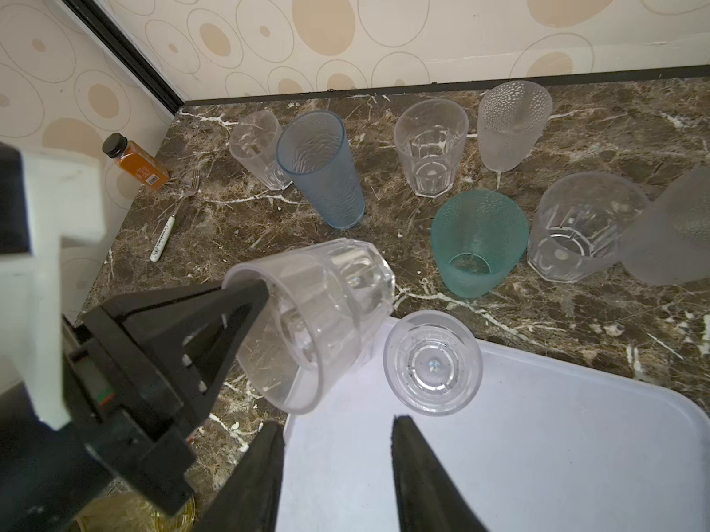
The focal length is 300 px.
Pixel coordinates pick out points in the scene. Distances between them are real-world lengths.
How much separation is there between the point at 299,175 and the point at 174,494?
267mm

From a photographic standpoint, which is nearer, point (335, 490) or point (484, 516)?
point (484, 516)

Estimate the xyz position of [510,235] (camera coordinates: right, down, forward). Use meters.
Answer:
(0.142, -0.026, 0.286)

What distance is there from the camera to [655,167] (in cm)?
36.6

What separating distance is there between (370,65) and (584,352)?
1.647 feet

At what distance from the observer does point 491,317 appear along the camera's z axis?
0.35 m

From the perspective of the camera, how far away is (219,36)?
1.750 feet

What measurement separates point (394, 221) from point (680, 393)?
32.5cm

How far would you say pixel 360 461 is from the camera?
33.4 cm

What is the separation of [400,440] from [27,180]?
0.434ft

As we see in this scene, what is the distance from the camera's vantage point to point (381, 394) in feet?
1.15

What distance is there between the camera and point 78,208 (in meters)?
0.10

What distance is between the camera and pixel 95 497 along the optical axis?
0.390ft

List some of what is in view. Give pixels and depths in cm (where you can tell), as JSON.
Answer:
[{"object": "teal tumbler", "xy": [479, 240], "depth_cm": 35.2}, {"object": "clear faceted tumbler", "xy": [317, 317]}, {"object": "lavender tray", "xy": [558, 438], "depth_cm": 30.0}, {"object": "blue tumbler", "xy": [323, 170], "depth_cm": 31.5}]

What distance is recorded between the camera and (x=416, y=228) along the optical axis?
41.7 centimetres

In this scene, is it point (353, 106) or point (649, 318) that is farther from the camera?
point (353, 106)

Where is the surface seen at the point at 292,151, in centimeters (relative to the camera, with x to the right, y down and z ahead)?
(-7.7, -13.0, 35.7)

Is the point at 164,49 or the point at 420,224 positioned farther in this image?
the point at 164,49
